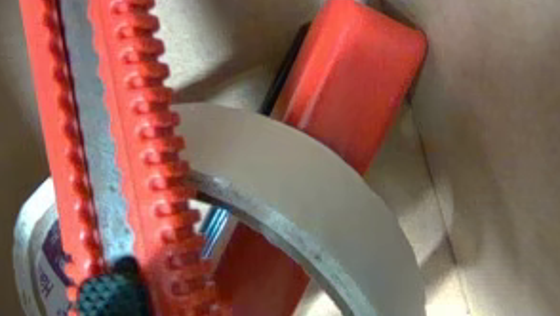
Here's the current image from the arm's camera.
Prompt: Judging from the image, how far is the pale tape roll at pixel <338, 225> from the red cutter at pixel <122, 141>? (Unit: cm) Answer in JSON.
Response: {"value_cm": 4}

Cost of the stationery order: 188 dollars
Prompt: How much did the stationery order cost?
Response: The stationery order cost 188 dollars.

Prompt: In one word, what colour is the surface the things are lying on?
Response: Beige

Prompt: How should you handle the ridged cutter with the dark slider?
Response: Grip it by its plastic body and keep clear of the end where the blade comes out.

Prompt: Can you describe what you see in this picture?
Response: A red ridged cutter with a dark slider lies over a roll of pale tape, with another red object beneath the roll, all on a beige surface.

